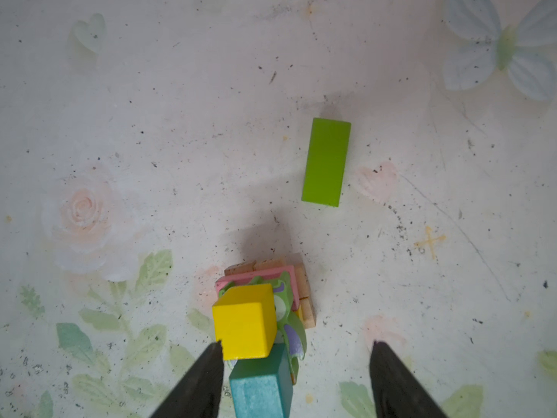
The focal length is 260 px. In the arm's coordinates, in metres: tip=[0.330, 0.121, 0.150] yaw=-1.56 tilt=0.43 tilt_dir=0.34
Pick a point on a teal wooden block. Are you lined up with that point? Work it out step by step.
Teal wooden block: pixel (262, 387)
Going straight down, the gripper lands at: (317, 260)
Gap right in the picture ≈ -0.025 m
Gap up in the picture ≈ -0.046 m
Picture right, in the arm's axes = (cos(yaw), sin(yaw)) = (cos(-1.56), sin(-1.56)) = (0.011, -1.000)
Picture up, in the arm's axes = (-sin(yaw), cos(yaw)) = (1.000, 0.011)
Move = gap right * picture right + gap up * picture up = -0.025 * (0.011, -1.000) + (-0.046) * (1.000, 0.011) = (-0.046, 0.024) m
Target = tip + move = (0.330, 0.121) + (-0.046, 0.024) = (0.284, 0.145) m
Length of the move = sqrt((-0.046)^2 + 0.024^2) = 0.052 m
Lined up (within 0.02 m)? 0.052 >= 0.02, so no
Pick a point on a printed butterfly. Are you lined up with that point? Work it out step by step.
Printed butterfly: pixel (496, 49)
Going straight down, the gripper lands at: (317, 260)
Gap right in the picture ≈ 0.143 m
Gap up in the picture ≈ 0.162 m
Picture right, in the arm's axes = (cos(yaw), sin(yaw)) = (cos(-1.56), sin(-1.56)) = (0.011, -1.000)
Picture up, in the arm's axes = (-sin(yaw), cos(yaw)) = (1.000, 0.011)
Move = gap right * picture right + gap up * picture up = 0.143 * (0.011, -1.000) + 0.162 * (1.000, 0.011) = (0.164, -0.141) m
Target = tip + move = (0.330, 0.121) + (0.164, -0.141) = (0.494, -0.020) m
Length of the move = sqrt(0.164^2 + (-0.141)^2) = 0.216 m
Lined up (within 0.02 m)? 0.216 >= 0.02, so no
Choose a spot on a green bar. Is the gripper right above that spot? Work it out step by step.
Green bar: pixel (331, 132)
Going straight down, the gripper lands at: (317, 260)
Gap right in the picture ≈ 0.013 m
Gap up in the picture ≈ 0.099 m
Picture right, in the arm's axes = (cos(yaw), sin(yaw)) = (cos(-1.56), sin(-1.56)) = (0.011, -1.000)
Picture up, in the arm's axes = (-sin(yaw), cos(yaw)) = (1.000, 0.011)
Move = gap right * picture right + gap up * picture up = 0.013 * (0.011, -1.000) + 0.099 * (1.000, 0.011) = (0.099, -0.012) m
Target = tip + move = (0.330, 0.121) + (0.099, -0.012) = (0.429, 0.109) m
Length of the move = sqrt(0.099^2 + (-0.012)^2) = 0.100 m
Lined up (within 0.02 m)? 0.100 >= 0.02, so no
